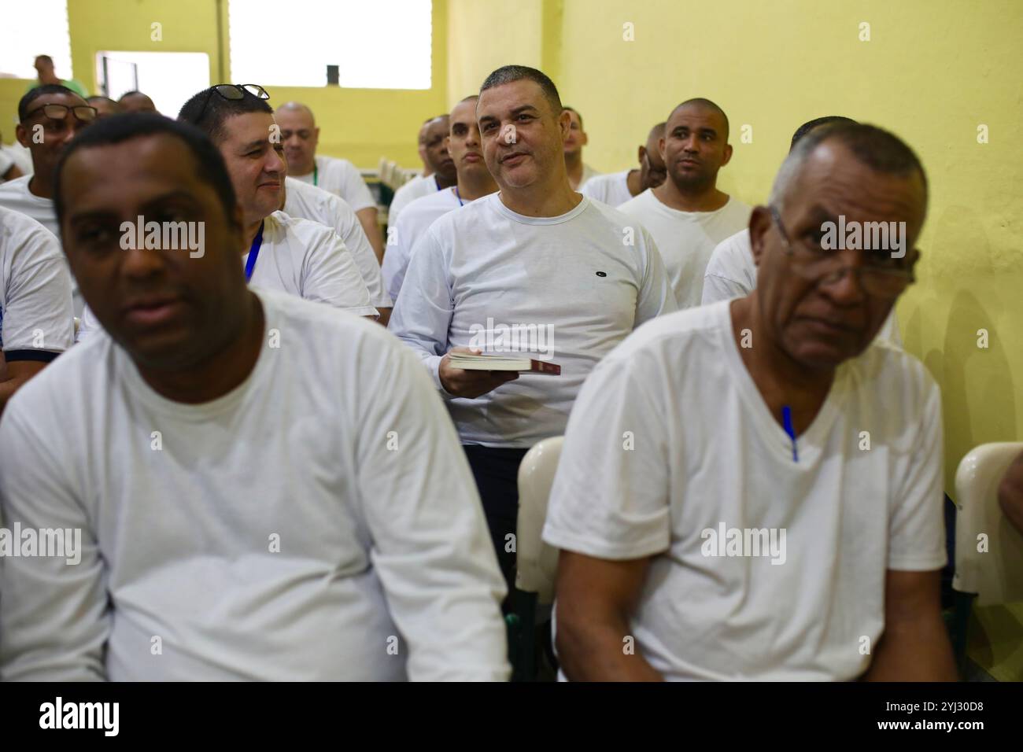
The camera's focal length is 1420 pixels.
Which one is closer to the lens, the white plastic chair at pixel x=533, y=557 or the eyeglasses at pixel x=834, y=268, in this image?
eyeglasses
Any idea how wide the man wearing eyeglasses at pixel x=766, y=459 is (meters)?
0.41
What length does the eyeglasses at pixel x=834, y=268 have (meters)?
0.14
